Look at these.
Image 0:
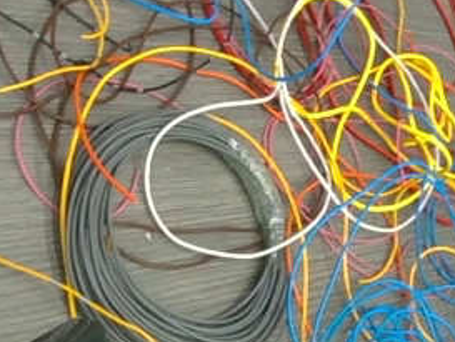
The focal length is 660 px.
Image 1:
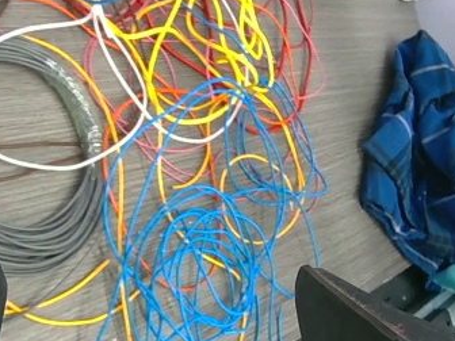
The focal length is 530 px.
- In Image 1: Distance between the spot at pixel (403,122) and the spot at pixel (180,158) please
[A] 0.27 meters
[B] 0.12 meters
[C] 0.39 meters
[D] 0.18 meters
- [A]
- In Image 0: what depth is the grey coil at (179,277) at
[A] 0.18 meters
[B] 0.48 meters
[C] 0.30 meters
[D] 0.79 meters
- [C]
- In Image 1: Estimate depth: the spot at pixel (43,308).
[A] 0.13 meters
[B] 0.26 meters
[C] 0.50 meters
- [B]
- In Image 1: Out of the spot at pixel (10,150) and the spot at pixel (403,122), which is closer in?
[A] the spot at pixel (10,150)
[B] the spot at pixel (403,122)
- [A]
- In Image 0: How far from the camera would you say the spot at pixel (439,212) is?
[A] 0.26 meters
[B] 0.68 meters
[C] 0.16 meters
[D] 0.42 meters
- [D]
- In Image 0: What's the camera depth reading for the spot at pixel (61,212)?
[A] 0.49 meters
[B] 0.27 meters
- [B]
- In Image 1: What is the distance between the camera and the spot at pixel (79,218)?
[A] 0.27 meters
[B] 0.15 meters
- [A]
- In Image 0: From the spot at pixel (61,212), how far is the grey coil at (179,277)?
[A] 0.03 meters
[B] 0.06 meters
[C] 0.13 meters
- [B]
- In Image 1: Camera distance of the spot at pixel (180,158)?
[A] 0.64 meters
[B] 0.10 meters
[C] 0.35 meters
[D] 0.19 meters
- [C]
